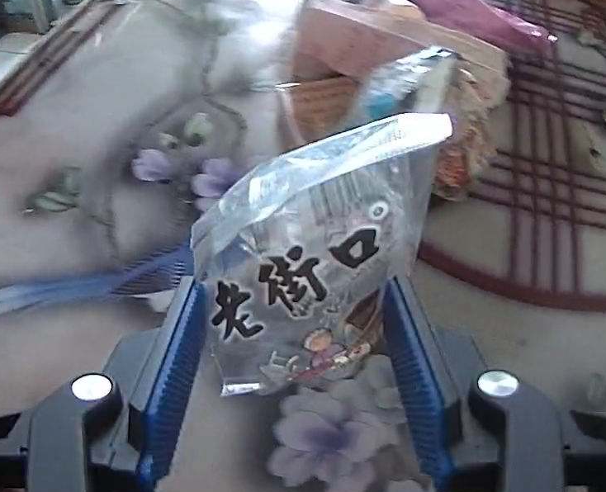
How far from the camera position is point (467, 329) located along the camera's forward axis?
10.37 inches

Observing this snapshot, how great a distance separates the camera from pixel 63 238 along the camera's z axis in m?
0.29

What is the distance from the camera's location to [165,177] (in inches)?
12.62

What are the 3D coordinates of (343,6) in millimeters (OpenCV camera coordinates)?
(28, -161, 315)

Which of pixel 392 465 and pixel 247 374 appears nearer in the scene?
pixel 247 374

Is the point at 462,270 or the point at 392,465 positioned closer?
the point at 392,465

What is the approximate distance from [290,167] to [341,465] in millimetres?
164

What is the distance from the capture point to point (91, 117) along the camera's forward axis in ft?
1.16

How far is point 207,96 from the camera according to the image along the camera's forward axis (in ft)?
1.20

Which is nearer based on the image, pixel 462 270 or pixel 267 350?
pixel 267 350

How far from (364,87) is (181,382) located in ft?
0.82

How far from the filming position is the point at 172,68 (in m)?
0.38

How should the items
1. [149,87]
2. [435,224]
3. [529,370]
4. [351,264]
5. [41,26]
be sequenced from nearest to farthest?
[351,264] < [529,370] < [435,224] < [149,87] < [41,26]

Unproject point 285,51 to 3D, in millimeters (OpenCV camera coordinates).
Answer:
(-15, -160, 397)

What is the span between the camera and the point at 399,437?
0.762 ft

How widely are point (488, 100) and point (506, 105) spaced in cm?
2.6

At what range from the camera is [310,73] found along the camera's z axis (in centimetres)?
36.8

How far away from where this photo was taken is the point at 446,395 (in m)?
0.08

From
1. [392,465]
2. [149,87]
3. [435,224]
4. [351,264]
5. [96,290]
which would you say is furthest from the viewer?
[149,87]

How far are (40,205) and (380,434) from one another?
0.25 meters

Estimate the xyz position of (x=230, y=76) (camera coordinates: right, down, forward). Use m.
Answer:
(-0.057, -0.131, 0.378)

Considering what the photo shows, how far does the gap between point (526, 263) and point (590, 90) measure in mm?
207
